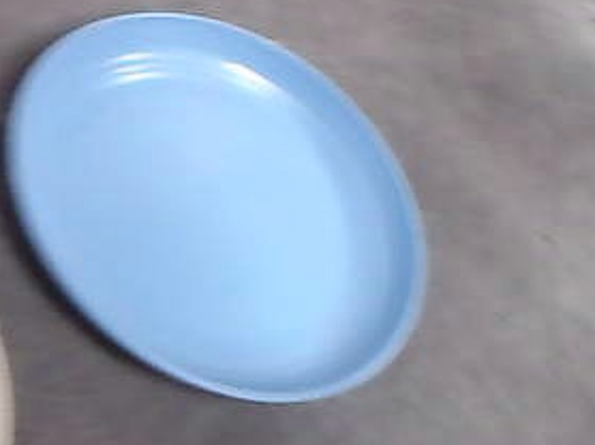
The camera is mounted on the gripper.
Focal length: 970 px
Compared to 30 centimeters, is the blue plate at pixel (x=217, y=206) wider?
No.
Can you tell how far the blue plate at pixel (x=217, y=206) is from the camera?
448 millimeters.
